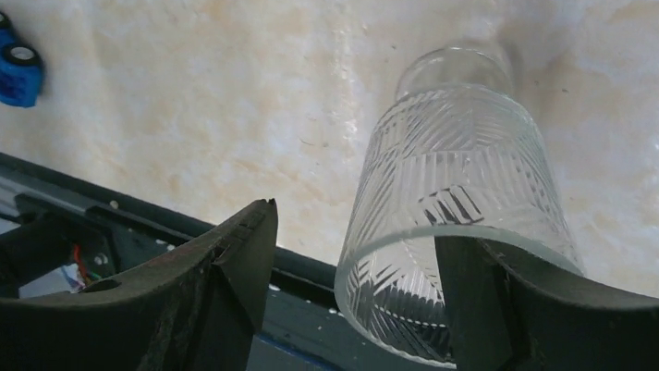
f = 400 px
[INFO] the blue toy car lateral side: left
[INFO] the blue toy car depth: 36.3 cm
